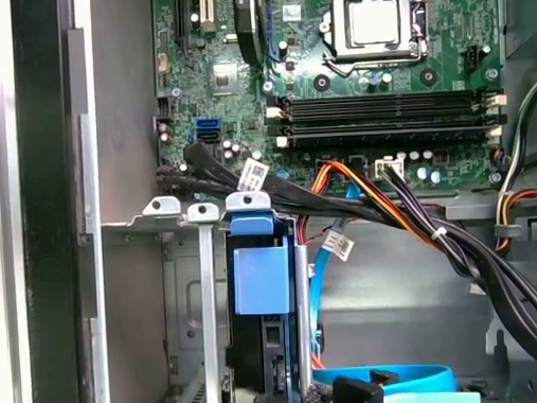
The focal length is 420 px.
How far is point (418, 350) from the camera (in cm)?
31.6
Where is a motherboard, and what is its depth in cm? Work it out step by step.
Pixel: (292, 80)
Edge pixels: (157, 91), (501, 91)
Size in the image = 501 - 157 = 344 px
True size ≈ 24.0 cm
Depth = focal length × true size / size in the image = 420 × 24.0 / 344 = 29.3 cm
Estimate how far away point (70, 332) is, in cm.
15.1
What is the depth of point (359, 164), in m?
0.269
